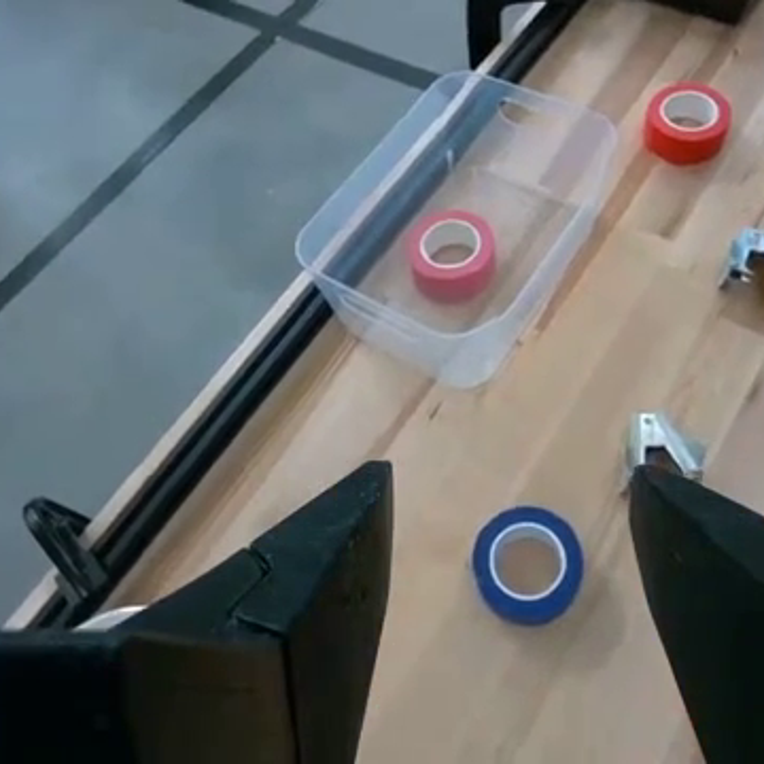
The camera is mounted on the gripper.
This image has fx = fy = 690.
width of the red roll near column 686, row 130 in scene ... 0.06m.
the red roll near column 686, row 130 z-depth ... 0.51m.
